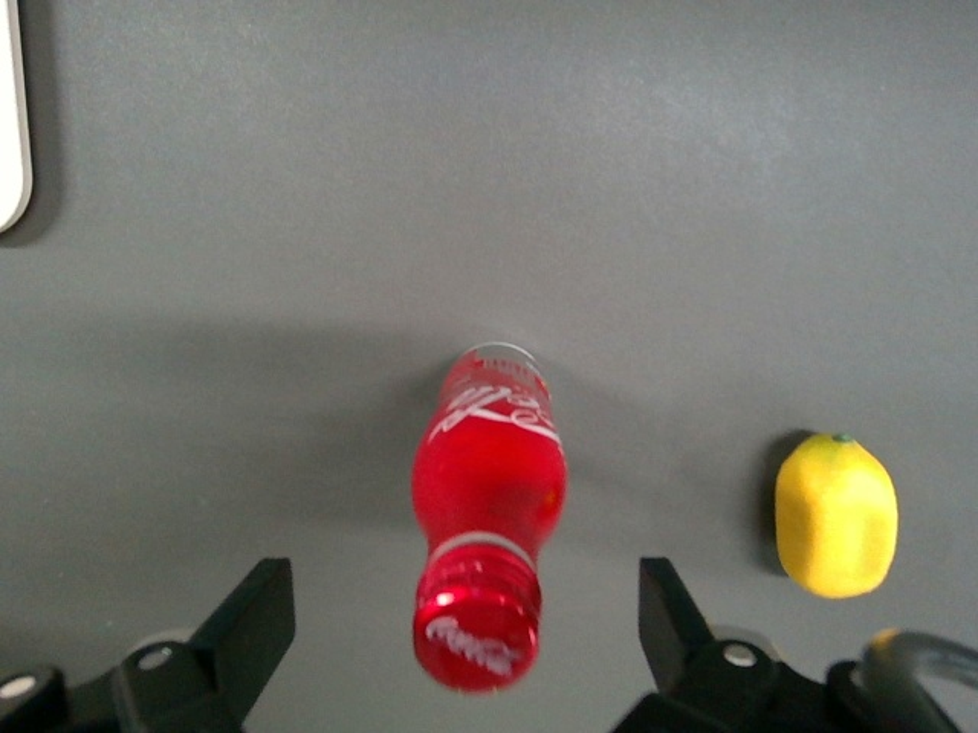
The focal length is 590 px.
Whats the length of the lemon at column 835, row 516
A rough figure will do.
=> It comes to about 0.08 m.
